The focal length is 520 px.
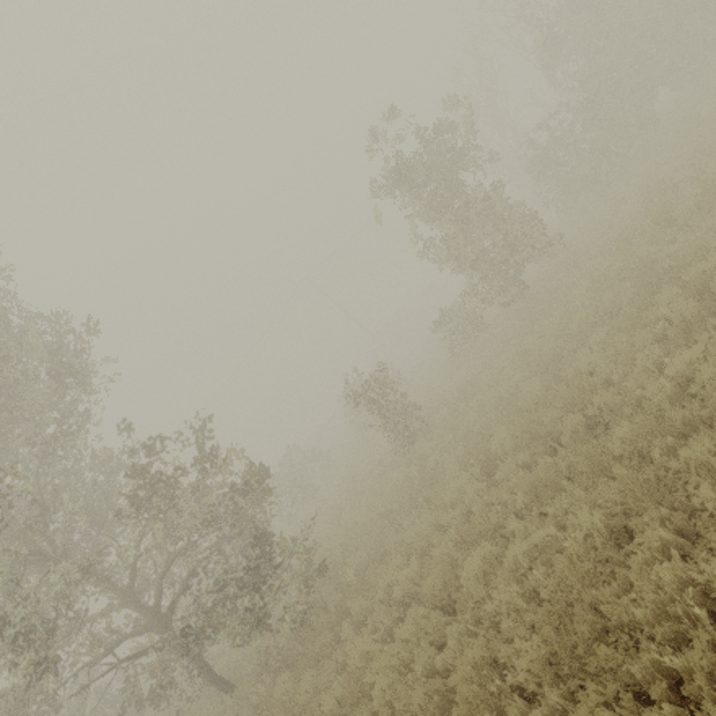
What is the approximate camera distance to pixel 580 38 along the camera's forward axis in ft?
66.9

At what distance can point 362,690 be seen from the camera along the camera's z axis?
7079 mm

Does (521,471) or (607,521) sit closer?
(607,521)

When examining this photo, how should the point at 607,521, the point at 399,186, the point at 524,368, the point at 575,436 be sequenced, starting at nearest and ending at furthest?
1. the point at 607,521
2. the point at 575,436
3. the point at 524,368
4. the point at 399,186

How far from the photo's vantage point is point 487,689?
5.23 meters

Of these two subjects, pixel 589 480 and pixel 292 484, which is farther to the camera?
pixel 292 484

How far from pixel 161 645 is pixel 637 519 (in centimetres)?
1006

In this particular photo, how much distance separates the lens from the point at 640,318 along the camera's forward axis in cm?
858

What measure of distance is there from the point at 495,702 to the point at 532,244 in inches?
516

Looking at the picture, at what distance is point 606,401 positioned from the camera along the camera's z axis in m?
7.29

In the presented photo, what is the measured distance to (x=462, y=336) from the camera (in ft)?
66.9

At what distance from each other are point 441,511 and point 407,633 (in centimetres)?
279

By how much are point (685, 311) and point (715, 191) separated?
3.79m

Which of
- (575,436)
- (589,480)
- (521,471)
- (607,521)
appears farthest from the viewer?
(521,471)

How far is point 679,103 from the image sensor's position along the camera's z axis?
2134 centimetres

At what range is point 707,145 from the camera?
41.2ft

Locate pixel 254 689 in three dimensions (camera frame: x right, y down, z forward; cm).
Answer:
(-216, 703, 1055)

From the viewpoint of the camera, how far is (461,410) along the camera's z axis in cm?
1463

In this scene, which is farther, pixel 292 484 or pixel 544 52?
pixel 292 484

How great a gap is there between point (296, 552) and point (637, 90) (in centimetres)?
2194

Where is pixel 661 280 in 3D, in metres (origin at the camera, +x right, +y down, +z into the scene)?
(5.92, -1.47, 9.89)

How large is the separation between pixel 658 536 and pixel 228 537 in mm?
12253

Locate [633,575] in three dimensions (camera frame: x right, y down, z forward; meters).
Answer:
(2.48, 1.95, 4.32)
